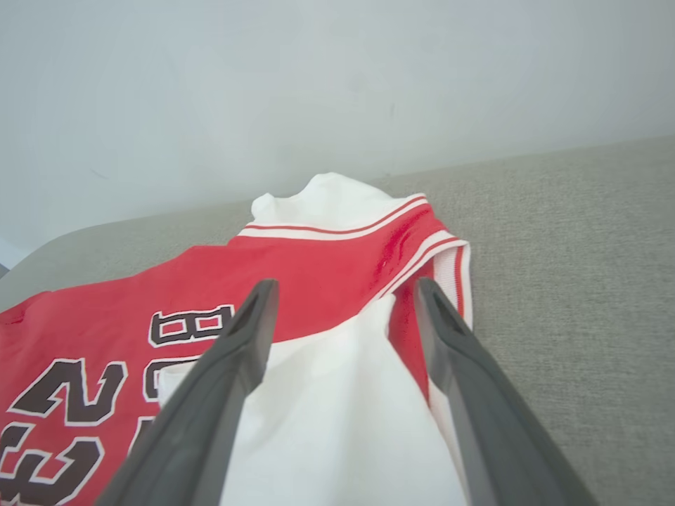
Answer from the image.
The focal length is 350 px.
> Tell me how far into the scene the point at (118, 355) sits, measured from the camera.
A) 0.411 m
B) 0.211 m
B
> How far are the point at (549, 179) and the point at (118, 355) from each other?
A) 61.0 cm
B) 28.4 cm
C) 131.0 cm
B
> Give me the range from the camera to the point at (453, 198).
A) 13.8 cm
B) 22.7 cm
B
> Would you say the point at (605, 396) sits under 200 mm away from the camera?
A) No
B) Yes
B
